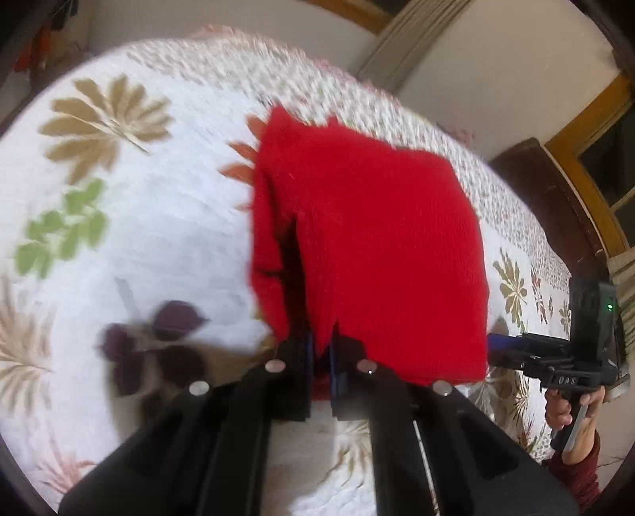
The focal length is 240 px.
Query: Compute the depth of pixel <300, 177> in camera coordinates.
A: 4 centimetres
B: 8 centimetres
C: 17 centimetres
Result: C: 17 centimetres
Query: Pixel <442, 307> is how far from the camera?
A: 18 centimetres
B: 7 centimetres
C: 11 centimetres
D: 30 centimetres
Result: A: 18 centimetres
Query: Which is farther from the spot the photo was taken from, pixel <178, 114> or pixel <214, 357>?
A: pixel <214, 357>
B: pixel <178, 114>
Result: B: pixel <178, 114>
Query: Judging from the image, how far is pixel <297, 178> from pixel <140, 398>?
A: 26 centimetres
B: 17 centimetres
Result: B: 17 centimetres
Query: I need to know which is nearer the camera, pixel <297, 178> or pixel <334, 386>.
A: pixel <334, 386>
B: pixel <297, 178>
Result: A: pixel <334, 386>
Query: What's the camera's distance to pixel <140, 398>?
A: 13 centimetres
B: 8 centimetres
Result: B: 8 centimetres
